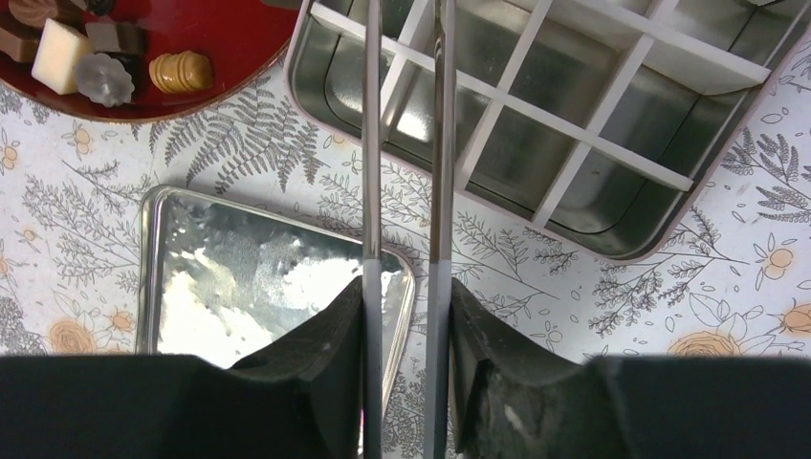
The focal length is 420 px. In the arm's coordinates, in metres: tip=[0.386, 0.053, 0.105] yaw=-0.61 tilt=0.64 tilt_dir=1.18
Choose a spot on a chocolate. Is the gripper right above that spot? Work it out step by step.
Chocolate: pixel (120, 38)
Spot straight below the gripper: (435, 223)
Error right in the picture ≈ -0.172 m
Error up in the picture ≈ 0.104 m
Picture right, in the arm's axes = (cos(yaw), sin(yaw)) = (cos(-0.61), sin(-0.61)) = (0.820, -0.573)
Picture up, in the arm's axes = (-sin(yaw), cos(yaw)) = (0.573, 0.820)
Move = error right × picture right + error up × picture up = -0.172 × (0.820, -0.573) + 0.104 × (0.573, 0.820) = (-0.081, 0.184) m
Target = tip + move = (0.386, 0.053) + (-0.081, 0.184) = (0.305, 0.237) m
Length of the move = √((-0.081)² + 0.184²) = 0.201 m
Lined up (within 0.02 m)? 0.201 ≥ 0.02, so no
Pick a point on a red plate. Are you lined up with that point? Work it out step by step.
Red plate: pixel (237, 31)
Spot straight below the gripper: (435, 223)
Error right in the picture ≈ -0.113 m
Error up in the picture ≈ 0.109 m
Picture right, in the arm's axes = (cos(yaw), sin(yaw)) = (cos(-0.61), sin(-0.61)) = (0.820, -0.573)
Picture up, in the arm's axes = (-sin(yaw), cos(yaw)) = (0.573, 0.820)
Move = error right × picture right + error up × picture up = -0.113 × (0.820, -0.573) + 0.109 × (0.573, 0.820) = (-0.030, 0.154) m
Target = tip + move = (0.386, 0.053) + (-0.030, 0.154) = (0.356, 0.207) m
Length of the move = √((-0.030)² + 0.154²) = 0.157 m
Lined up (within 0.02 m)? 0.157 ≥ 0.02, so no
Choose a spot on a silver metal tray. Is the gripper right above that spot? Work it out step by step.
Silver metal tray: pixel (609, 85)
Spot straight below the gripper: (435, 223)
Error right in the picture ≈ 0.079 m
Error up in the picture ≈ 0.072 m
Picture right, in the arm's axes = (cos(yaw), sin(yaw)) = (cos(-0.61), sin(-0.61)) = (0.820, -0.573)
Picture up, in the arm's axes = (-sin(yaw), cos(yaw)) = (0.573, 0.820)
Move = error right × picture right + error up × picture up = 0.079 × (0.820, -0.573) + 0.072 × (0.573, 0.820) = (0.106, 0.014) m
Target = tip + move = (0.386, 0.053) + (0.106, 0.014) = (0.492, 0.067) m
Length of the move = √(0.106² + 0.014²) = 0.107 m
Lined up (within 0.02 m)? 0.107 ≥ 0.02, so no
